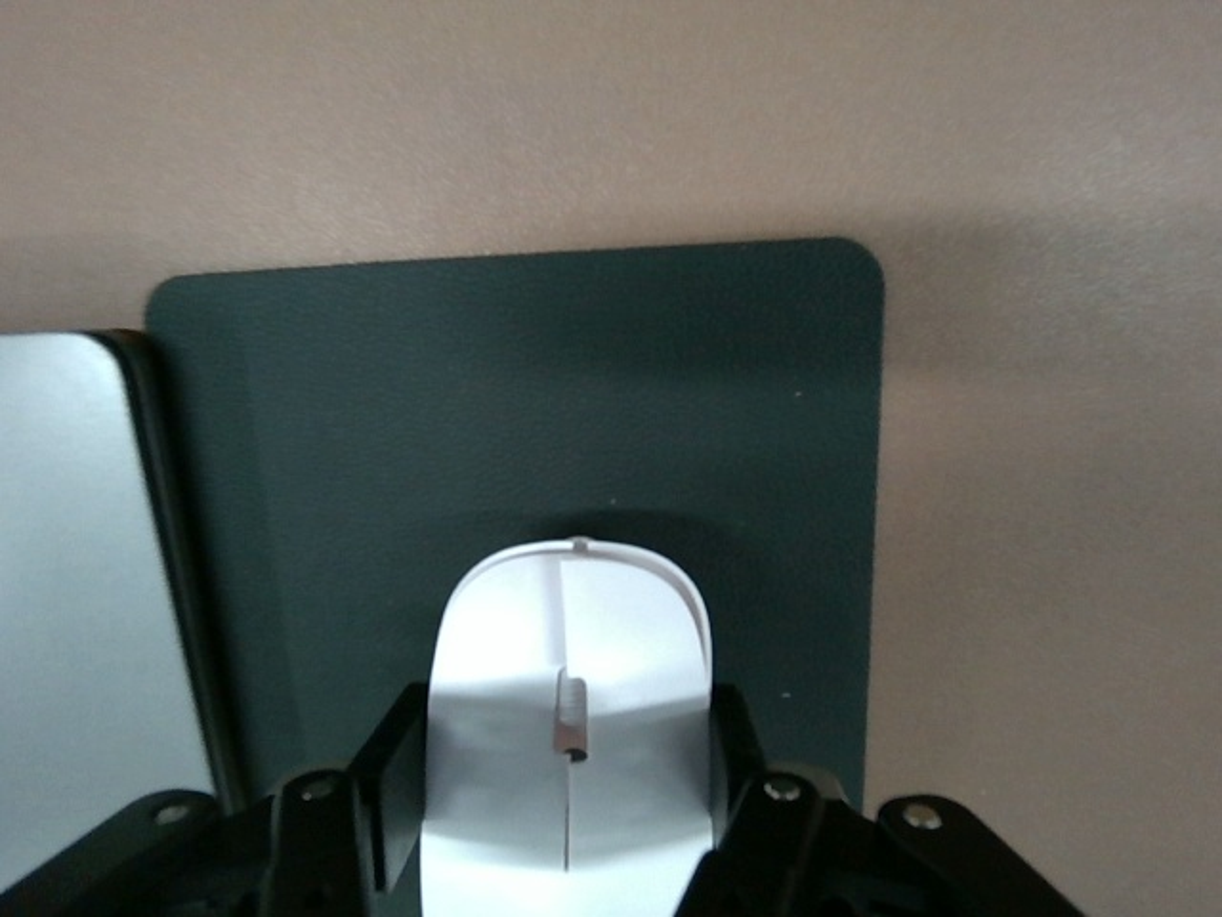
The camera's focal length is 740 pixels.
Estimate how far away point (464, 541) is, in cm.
17.2
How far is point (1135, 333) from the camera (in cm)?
15.6
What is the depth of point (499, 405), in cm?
16.4
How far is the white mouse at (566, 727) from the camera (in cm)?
14.1
